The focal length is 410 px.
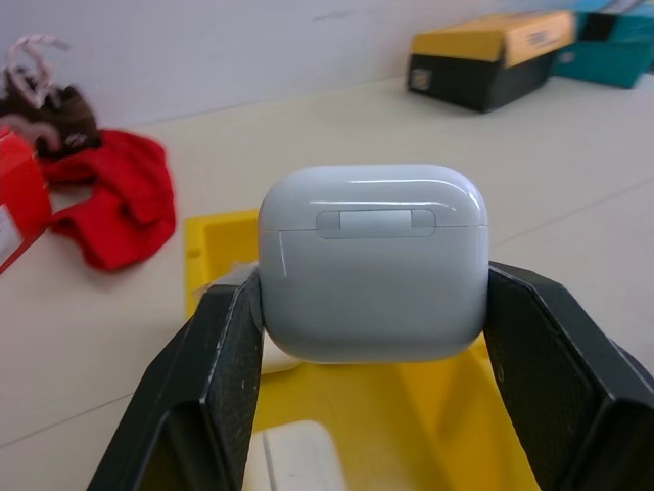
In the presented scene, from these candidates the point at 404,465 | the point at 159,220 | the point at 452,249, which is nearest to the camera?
the point at 452,249

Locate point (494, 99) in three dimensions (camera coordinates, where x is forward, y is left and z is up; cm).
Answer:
(56.1, -24.5, 21.2)

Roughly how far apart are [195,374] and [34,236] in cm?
36.5

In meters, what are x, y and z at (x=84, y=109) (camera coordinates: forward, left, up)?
(0.412, 0.246, 0.145)

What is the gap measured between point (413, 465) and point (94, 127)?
43.8cm

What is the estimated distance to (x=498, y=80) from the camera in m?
0.539

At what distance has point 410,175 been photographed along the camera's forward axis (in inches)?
3.43

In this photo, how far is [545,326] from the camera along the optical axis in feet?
0.219

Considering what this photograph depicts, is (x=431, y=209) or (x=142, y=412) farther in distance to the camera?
(x=431, y=209)

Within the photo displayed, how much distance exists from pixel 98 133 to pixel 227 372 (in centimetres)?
45.4

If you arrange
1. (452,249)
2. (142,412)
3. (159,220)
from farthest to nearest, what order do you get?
(159,220)
(452,249)
(142,412)

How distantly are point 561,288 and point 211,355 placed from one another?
0.207 ft

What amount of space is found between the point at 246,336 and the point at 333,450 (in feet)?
0.408

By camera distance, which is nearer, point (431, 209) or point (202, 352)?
point (202, 352)

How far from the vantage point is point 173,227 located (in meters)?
0.353

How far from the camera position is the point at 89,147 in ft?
1.381

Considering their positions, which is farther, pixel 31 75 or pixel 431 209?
pixel 31 75

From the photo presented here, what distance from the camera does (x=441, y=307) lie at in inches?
3.40

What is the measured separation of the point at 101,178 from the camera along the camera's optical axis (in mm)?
349

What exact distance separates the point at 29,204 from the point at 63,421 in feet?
0.644

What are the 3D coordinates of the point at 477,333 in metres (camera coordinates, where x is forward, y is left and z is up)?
(0.089, -0.035, -0.019)

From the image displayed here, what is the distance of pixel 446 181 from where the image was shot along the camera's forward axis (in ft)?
0.281

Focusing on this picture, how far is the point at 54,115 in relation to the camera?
1.296 ft
